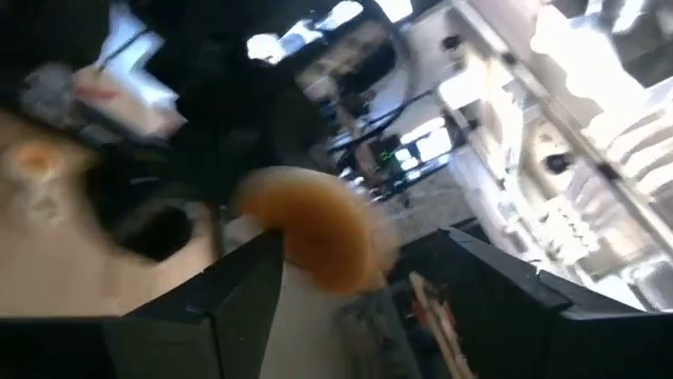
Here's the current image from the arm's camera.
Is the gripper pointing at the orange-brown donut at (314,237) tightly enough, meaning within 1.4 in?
yes

